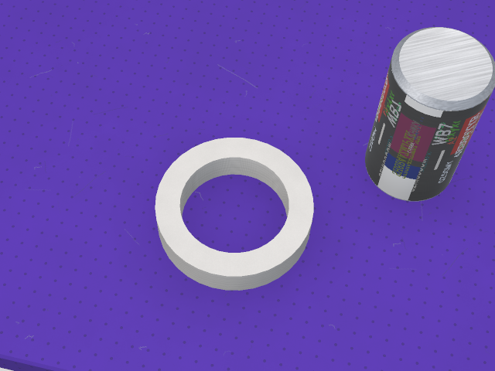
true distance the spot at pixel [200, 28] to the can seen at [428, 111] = 24.7 centimeters.
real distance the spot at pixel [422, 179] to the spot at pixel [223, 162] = 14.2 centimeters.
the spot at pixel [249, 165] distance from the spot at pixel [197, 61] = 11.7 centimeters.
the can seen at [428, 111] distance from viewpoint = 48.9 centimeters.
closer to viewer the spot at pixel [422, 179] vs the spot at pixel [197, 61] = The spot at pixel [422, 179].
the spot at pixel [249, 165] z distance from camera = 58.2 centimeters.
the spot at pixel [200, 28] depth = 66.6 centimeters.
